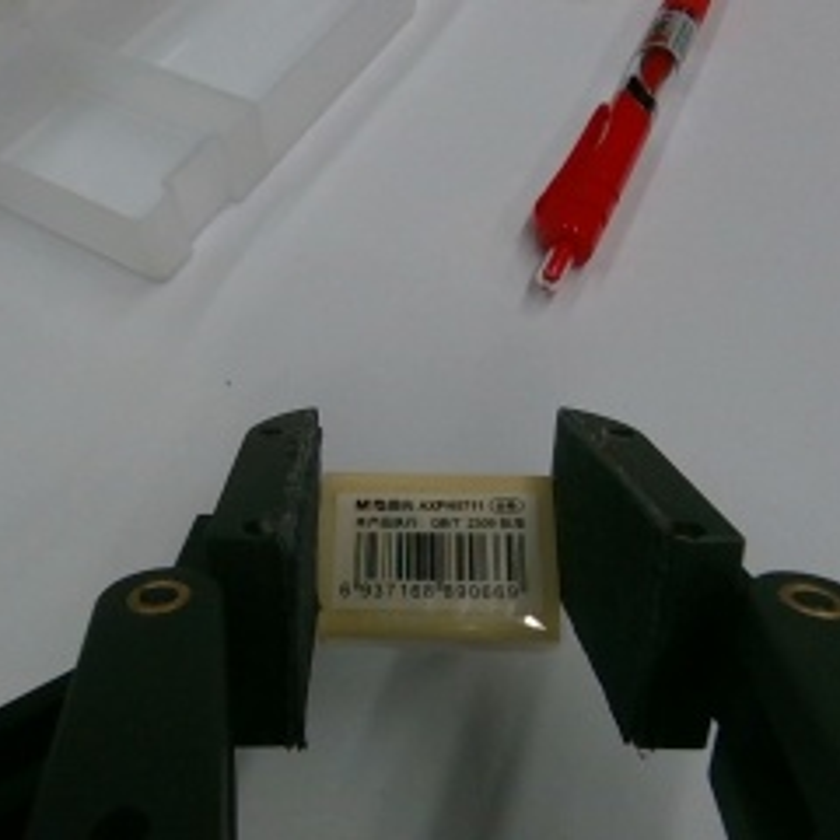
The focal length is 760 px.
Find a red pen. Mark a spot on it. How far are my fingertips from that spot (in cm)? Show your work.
Where the fingertips would meet: at (435, 470), depth ≈ 11.4 cm
Red pen: at (575, 204), depth ≈ 16.5 cm
Forward = object depth - fingertip depth = 16.5 - 11.4 = 5.1 cm
Right of the fingertips ≈ 3.5 cm
Down from the fingertips ≈ -5.4 cm
Straight-line distance = √(forward² + right² + down²) = √(5.1² + 3.5² + (-5.4)²) = 8.2 cm
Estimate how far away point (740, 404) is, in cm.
15.1
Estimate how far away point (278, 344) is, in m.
0.165
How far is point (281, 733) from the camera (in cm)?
7.8
